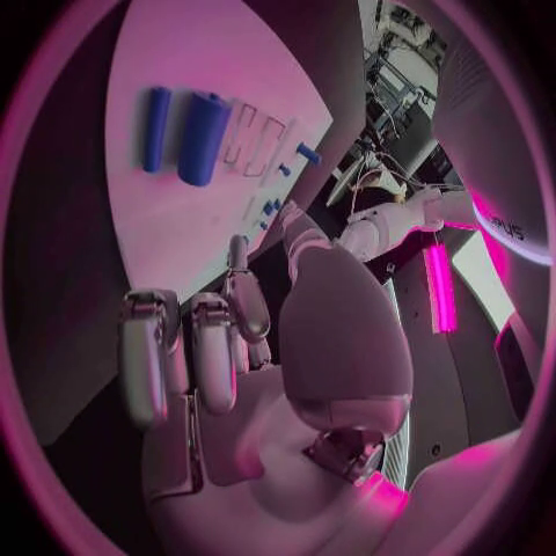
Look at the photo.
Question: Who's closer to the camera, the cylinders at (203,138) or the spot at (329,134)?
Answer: the cylinders at (203,138)

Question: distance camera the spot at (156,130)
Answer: Roughly 6.7 cm.

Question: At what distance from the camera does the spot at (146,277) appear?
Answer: Close to 16.6 cm.

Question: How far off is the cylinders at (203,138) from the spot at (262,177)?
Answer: They're about 16.1 cm apart.

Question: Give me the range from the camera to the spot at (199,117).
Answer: 8.1 cm from the camera.

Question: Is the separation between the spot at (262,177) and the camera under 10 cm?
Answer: no

